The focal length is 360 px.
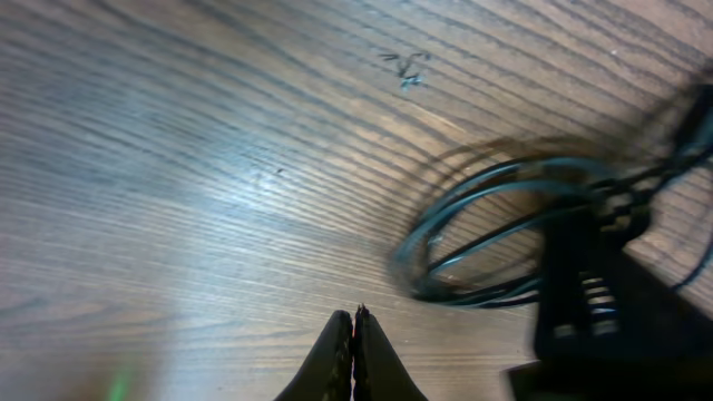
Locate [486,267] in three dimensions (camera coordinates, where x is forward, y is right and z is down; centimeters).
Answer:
(22.8, 8.1, 4.2)

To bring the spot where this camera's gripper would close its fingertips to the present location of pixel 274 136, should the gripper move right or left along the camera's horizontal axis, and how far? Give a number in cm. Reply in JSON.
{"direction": "left", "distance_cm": 3.1}

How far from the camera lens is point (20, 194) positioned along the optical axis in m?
0.14

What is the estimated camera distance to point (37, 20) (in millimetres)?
101

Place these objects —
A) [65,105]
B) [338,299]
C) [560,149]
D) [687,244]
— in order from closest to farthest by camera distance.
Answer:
1. [65,105]
2. [560,149]
3. [338,299]
4. [687,244]

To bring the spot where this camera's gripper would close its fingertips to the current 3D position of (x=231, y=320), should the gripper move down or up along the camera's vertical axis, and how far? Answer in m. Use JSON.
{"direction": "down", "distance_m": 0.038}

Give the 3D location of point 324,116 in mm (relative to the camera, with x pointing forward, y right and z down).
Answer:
(137, -12, -32)

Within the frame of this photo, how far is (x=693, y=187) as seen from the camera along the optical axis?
211 millimetres

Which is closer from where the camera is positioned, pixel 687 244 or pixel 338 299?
pixel 338 299

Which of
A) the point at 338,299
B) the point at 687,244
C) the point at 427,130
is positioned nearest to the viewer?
the point at 427,130

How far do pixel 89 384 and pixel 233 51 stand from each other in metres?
0.25

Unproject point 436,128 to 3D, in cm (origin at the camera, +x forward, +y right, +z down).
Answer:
(15.0, 3.2, -3.0)

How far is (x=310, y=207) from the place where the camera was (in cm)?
16.7

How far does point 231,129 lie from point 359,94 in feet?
0.16

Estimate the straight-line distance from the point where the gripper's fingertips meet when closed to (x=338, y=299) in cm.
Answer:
13.0

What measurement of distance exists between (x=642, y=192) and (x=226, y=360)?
27.8 centimetres

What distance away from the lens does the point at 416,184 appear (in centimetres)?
16.9

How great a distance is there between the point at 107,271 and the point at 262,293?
76 millimetres

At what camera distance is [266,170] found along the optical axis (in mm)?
149

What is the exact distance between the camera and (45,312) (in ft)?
0.60

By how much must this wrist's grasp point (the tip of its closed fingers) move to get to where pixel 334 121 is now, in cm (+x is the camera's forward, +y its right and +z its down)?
(4.4, -0.8, -6.4)

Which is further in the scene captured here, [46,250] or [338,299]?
[338,299]

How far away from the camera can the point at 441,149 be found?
0.16 meters

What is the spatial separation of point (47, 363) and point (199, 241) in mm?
144

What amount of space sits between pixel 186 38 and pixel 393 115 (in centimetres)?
7.6

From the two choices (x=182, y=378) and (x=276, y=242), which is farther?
(x=182, y=378)

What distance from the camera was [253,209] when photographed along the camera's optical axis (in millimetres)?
162
